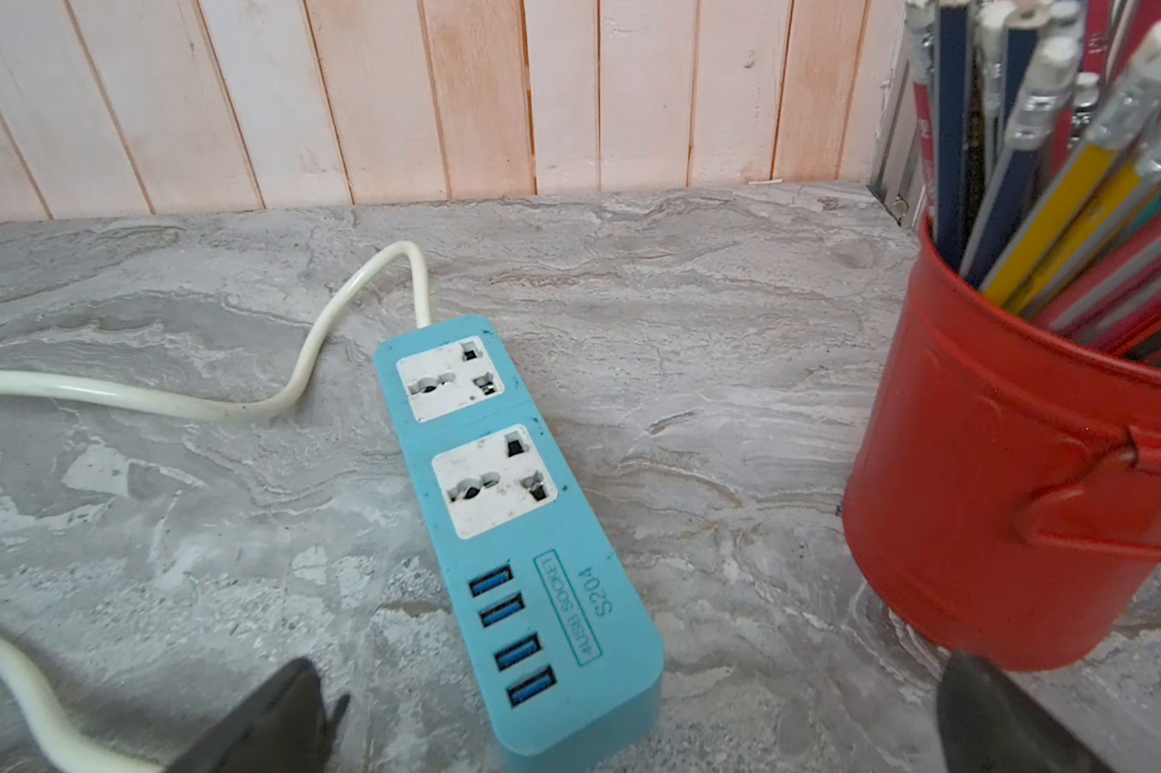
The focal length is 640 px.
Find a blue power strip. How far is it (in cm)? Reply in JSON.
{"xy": [560, 635], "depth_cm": 18.1}
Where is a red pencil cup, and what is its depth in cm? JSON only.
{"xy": [1041, 465], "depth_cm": 16.1}
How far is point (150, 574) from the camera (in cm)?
22.8
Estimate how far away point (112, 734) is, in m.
0.189
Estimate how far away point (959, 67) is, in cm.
13.3
